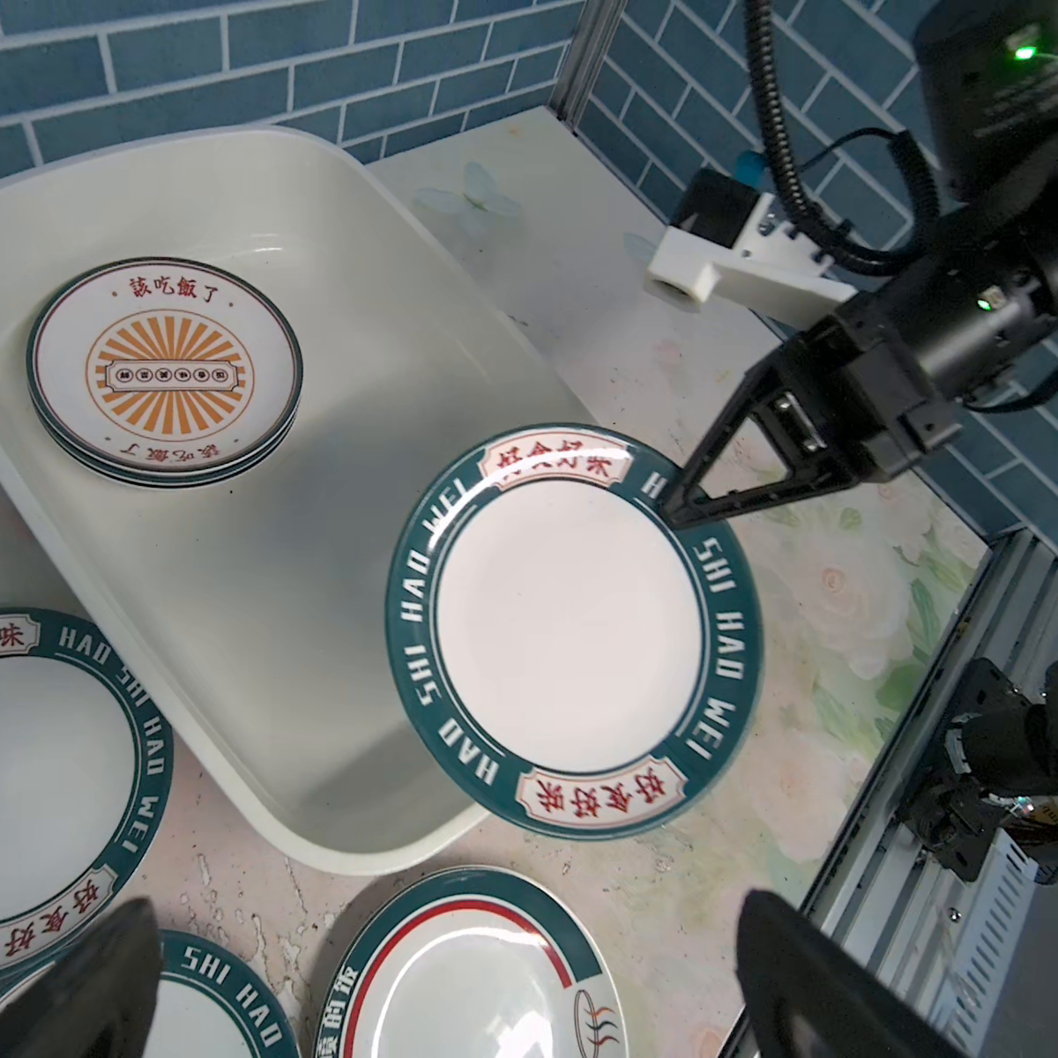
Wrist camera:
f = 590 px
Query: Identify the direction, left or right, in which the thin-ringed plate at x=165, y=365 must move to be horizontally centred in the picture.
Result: Right
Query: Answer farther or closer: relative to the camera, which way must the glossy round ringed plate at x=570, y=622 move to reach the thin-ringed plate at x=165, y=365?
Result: Farther
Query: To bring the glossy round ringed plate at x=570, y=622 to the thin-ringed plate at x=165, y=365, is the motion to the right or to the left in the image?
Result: Left
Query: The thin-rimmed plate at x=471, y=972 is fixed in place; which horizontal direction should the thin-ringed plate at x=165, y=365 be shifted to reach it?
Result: Right
